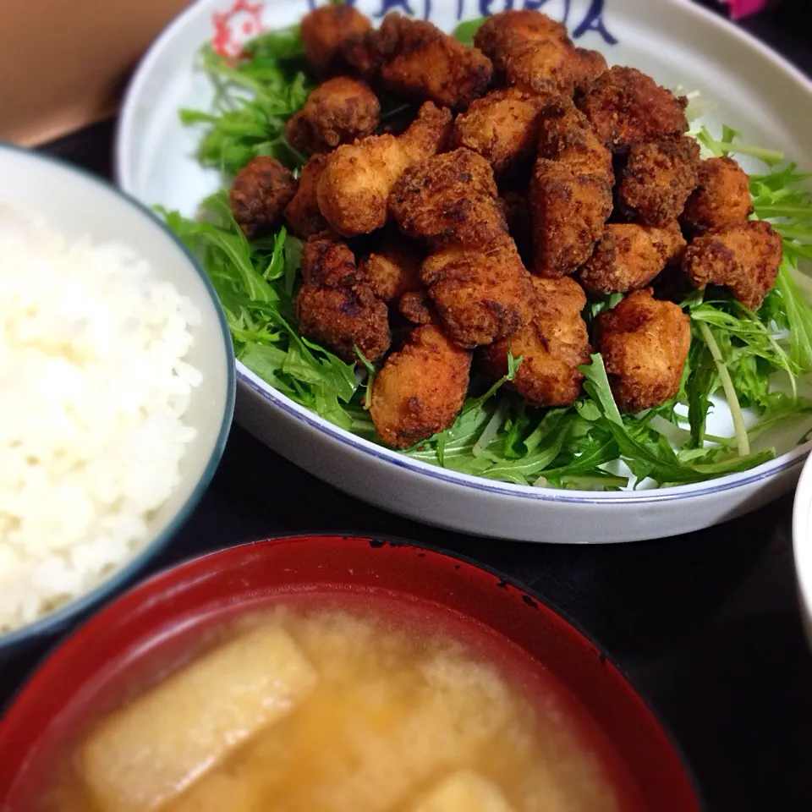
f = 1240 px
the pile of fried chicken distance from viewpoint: 0.358 m
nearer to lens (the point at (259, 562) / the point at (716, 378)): the point at (259, 562)
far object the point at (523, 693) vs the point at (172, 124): the point at (172, 124)
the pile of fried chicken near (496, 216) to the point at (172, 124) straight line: 0.129 m
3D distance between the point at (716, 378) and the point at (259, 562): 0.164 m
